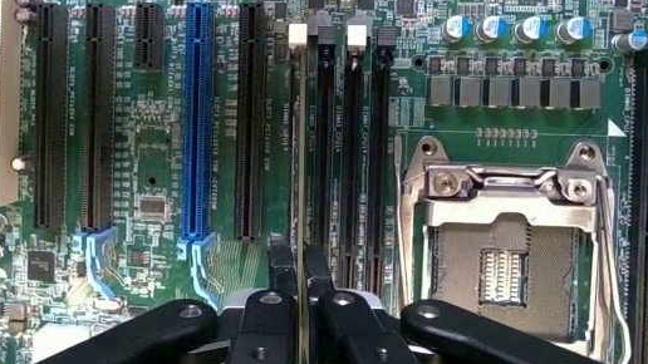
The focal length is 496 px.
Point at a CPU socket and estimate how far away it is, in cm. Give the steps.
Pixel: (496, 253)
Endpoints: (399, 246), (615, 252)
Span in the image = √((615 - 399)² + (252 - 246)²) = 216 px
True span ≈ 7.5 cm
Depth = focal length · true span / span in the image = 496 · 7.5 / 216 = 17.2 cm
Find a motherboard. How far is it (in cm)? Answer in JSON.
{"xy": [157, 152], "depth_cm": 19.8}
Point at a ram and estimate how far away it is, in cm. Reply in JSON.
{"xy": [300, 152], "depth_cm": 18.5}
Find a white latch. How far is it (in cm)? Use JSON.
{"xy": [297, 34], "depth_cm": 17.6}
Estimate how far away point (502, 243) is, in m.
0.180
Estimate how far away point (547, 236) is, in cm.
17.9
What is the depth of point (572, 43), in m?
0.179
